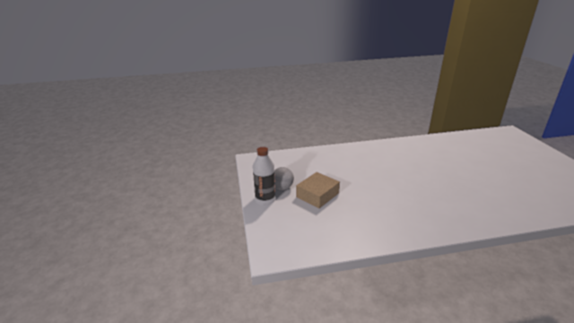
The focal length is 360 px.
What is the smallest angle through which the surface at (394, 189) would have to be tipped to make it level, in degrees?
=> 0
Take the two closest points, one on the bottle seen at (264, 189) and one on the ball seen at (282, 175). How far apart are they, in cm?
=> 1.0
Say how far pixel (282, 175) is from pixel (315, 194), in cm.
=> 11.3
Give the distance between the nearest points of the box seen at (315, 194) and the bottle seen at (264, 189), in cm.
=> 5.7
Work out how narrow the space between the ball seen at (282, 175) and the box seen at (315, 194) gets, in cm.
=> 2.6
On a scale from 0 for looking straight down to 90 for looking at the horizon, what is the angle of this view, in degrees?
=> 60
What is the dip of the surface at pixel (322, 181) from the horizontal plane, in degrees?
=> 0
